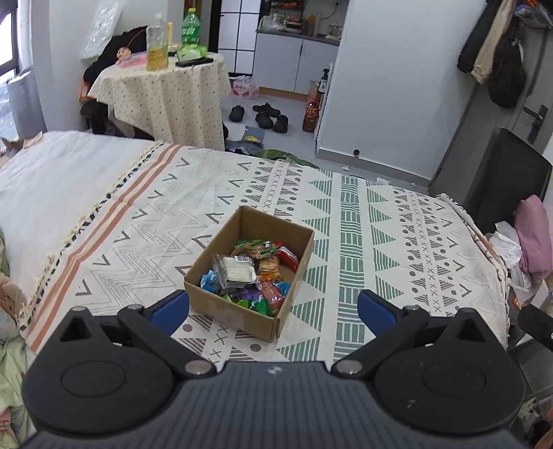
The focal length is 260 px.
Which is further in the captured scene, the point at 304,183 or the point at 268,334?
the point at 304,183

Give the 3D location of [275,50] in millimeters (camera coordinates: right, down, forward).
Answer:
(11, -1878, 2208)

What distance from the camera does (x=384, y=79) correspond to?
4.271 feet

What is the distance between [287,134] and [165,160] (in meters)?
1.38

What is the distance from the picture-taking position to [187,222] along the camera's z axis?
1.876 feet

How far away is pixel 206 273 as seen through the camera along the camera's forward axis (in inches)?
16.74

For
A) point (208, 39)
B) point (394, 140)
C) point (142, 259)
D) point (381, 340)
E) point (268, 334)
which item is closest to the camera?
point (381, 340)

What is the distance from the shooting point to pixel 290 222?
471mm

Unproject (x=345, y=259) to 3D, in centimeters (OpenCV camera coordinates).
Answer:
(15.7, 6.5, 55.4)

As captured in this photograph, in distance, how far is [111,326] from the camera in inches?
3.03

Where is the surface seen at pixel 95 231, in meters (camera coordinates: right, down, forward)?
(-0.431, 0.004, 0.514)

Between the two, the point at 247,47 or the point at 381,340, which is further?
the point at 247,47

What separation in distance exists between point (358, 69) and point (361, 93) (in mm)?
163

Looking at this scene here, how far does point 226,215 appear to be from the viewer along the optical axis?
1.996 feet

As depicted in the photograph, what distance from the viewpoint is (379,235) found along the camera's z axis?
2.039 ft

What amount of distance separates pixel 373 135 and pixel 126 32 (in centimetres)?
180.6

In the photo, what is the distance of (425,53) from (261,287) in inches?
64.55

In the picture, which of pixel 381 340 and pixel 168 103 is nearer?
pixel 381 340

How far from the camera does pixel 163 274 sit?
464mm

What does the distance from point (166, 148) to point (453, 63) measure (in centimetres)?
168.6

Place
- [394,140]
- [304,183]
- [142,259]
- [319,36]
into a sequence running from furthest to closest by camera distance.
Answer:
[319,36] > [394,140] > [304,183] > [142,259]

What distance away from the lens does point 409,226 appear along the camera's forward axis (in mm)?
658

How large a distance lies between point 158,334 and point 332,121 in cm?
177.1
